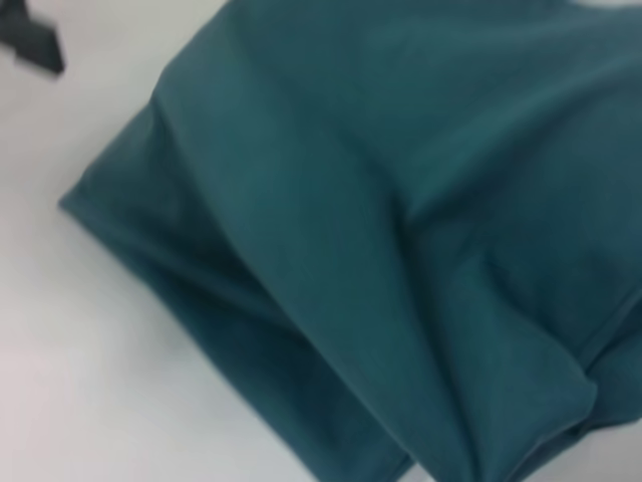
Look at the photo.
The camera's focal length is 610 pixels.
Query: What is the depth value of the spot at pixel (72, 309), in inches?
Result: 11.4 in
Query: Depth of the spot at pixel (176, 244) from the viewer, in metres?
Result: 0.289 m
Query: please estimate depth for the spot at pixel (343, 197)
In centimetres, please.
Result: 26.4 cm
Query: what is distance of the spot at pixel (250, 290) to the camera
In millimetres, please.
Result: 277 mm
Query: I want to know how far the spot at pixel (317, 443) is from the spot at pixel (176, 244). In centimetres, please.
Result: 11.3 cm
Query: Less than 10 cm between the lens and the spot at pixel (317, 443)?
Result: no
